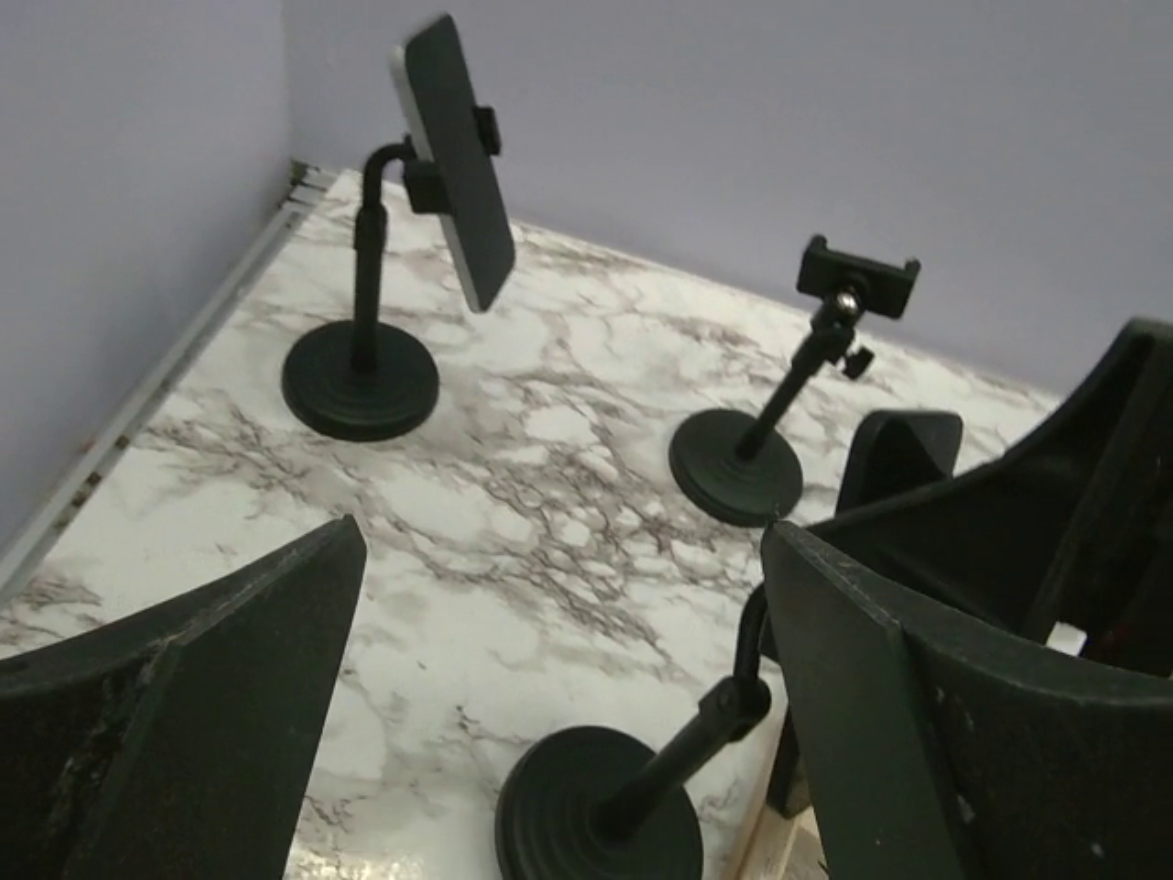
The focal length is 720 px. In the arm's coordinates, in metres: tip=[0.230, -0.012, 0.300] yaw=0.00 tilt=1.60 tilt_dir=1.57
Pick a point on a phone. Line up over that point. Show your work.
Phone: at (429, 72)
Where the gripper would land: (427, 852)
Error right in the image ≈ -0.065 m
Error up in the image ≈ 0.285 m
Image right, in the arm's axes = (cos(yaw), sin(yaw)) = (cos(0.00), sin(0.00)) = (1.000, 0.000)
Image up, in the arm's axes = (-sin(yaw), cos(yaw)) = (0.000, 1.000)
Move = error right * image right + error up * image up = -0.065 * (1.000, 0.000) + 0.285 * (0.000, 1.000) = (-0.065, 0.285) m
Goal = tip + move = (0.230, -0.012) + (-0.065, 0.285) = (0.165, 0.273) m
Length of the move = sqrt((-0.065)^2 + 0.285^2) = 0.292 m
Already lined up (within 0.02 m)? 0.292 >= 0.02, so no
